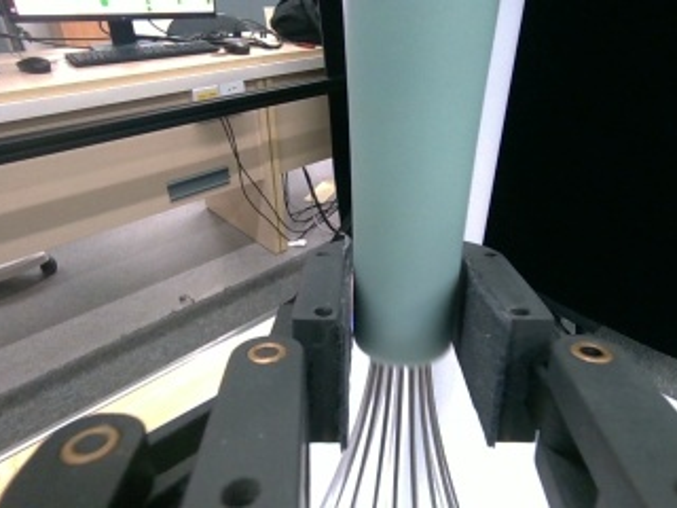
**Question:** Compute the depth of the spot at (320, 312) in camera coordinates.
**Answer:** 8.1 cm

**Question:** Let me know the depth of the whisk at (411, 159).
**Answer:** 7.9 cm

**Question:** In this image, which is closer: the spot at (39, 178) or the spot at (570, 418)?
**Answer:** the spot at (570, 418)

